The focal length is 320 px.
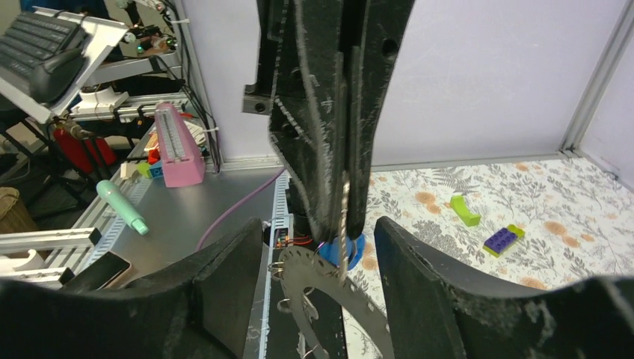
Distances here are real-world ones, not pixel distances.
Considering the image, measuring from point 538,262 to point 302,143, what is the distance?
61.8cm

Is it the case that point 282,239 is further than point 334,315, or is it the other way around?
point 282,239

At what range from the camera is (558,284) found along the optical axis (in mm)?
558

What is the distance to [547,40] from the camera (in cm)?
77.4

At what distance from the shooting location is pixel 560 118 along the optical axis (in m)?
0.91

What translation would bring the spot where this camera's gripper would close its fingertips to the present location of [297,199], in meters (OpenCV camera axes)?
(-0.039, 0.010, 0.429)

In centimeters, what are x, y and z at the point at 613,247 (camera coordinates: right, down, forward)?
(56.8, 12.4, 61.9)

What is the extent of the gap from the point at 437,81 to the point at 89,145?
222.7 centimetres

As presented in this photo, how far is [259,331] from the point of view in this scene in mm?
512

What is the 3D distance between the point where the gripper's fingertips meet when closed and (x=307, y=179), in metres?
0.02

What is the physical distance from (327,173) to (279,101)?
0.190 feet

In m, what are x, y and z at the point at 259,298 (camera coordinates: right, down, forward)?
(-0.105, 0.200, 0.560)

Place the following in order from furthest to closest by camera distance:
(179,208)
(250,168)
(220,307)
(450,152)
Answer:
(450,152)
(250,168)
(179,208)
(220,307)

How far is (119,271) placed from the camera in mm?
607

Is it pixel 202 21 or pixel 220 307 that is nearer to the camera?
pixel 220 307

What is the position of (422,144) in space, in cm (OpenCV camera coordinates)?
(29.7, -11.1, 93.3)

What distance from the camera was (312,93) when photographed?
129 mm

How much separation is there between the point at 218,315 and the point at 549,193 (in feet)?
2.87

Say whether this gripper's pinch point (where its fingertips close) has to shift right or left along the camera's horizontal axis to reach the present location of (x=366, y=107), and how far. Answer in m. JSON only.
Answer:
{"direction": "right", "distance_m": 0.020}

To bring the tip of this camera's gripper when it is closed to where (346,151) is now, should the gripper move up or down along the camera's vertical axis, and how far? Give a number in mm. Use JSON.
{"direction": "up", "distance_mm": 31}

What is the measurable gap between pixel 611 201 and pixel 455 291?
0.91 m

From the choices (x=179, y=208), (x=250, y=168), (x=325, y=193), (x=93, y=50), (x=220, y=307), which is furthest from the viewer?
(x=250, y=168)

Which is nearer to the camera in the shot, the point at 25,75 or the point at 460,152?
the point at 25,75

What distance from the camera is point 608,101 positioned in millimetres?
823

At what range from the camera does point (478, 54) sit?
2.582ft

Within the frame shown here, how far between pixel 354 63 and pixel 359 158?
4.1 cm

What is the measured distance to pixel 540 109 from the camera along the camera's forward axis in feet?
2.90
